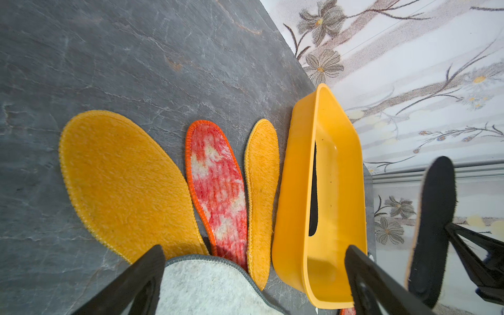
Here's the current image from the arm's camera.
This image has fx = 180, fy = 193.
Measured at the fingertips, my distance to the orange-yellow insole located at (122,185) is 12.9 cm.
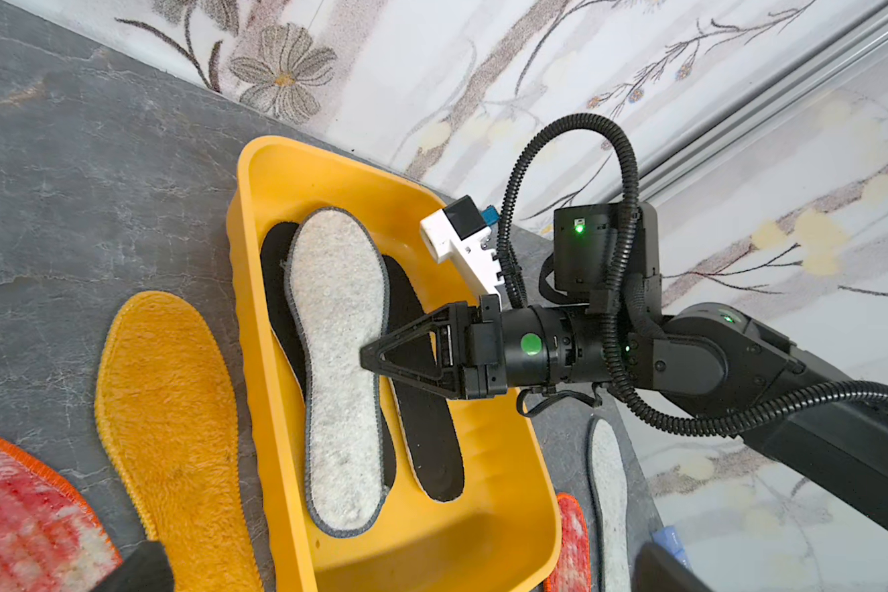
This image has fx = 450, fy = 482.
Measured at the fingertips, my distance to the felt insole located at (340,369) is 24.0 cm.
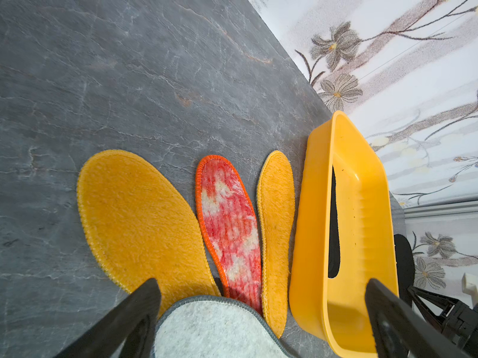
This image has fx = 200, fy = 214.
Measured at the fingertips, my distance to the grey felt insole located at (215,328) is 12.7 cm.
